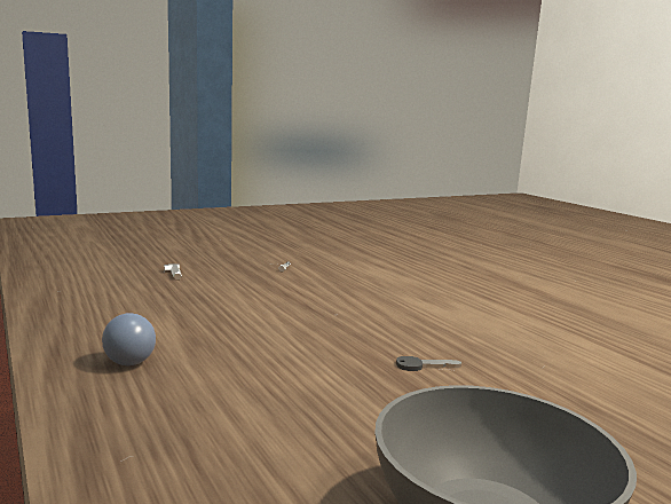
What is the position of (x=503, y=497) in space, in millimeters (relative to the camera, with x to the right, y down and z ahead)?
(85, 126, 321)

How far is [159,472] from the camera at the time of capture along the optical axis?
1.076 feet

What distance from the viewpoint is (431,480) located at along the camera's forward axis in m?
0.326

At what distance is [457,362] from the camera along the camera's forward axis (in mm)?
486

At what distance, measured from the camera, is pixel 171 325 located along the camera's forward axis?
21.04 inches

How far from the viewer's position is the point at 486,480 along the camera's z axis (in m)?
0.333

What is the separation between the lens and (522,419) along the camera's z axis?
1.122ft

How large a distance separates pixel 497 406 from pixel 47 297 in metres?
0.442

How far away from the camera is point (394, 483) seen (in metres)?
0.272

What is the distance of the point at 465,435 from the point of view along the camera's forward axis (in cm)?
34.5

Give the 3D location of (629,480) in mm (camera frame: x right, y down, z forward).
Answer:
(124, 97, 270)

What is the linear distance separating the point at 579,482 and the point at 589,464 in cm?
1.0
